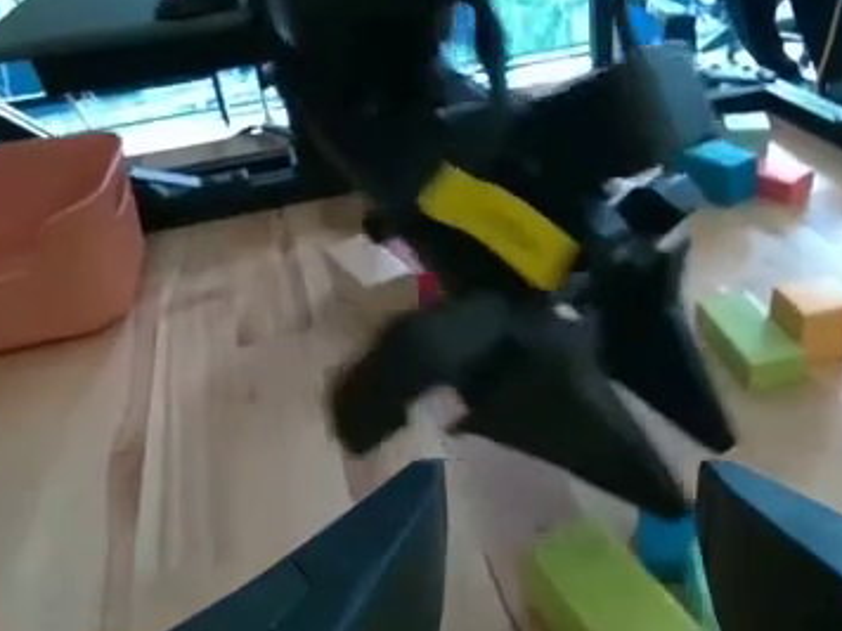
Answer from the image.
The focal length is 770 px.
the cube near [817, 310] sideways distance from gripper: 131 millimeters right
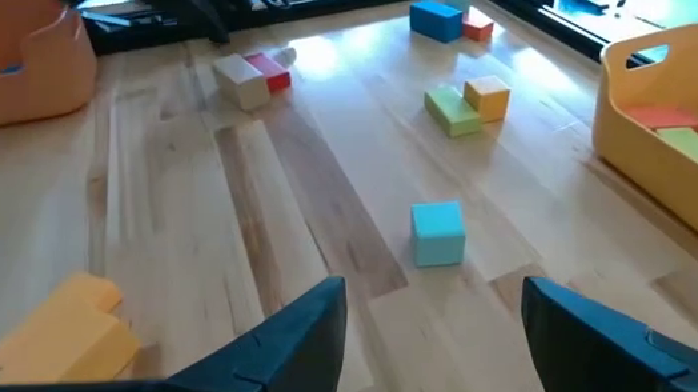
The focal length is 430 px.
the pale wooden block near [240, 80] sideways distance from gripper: 156 millimeters left
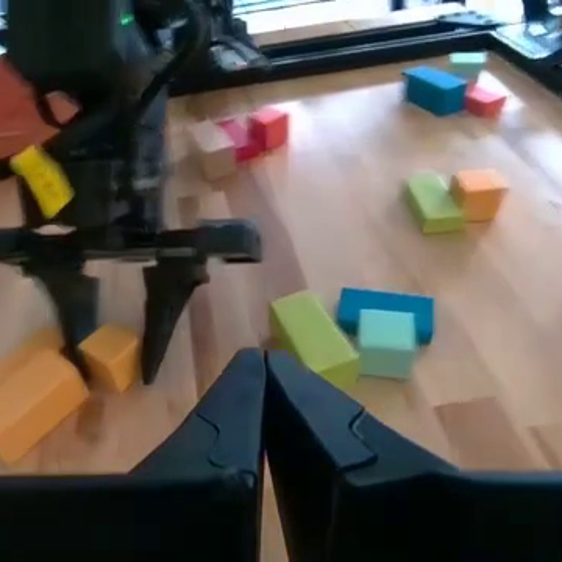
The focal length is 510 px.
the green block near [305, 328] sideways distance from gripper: 39 millimeters right
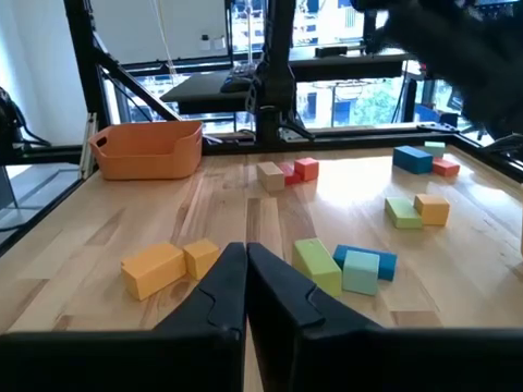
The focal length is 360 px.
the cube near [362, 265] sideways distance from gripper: 127 millimeters right
